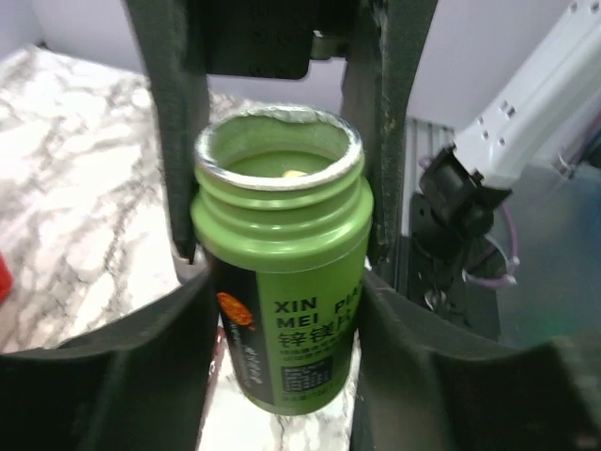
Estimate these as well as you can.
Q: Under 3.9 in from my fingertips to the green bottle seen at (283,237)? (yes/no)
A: Yes.
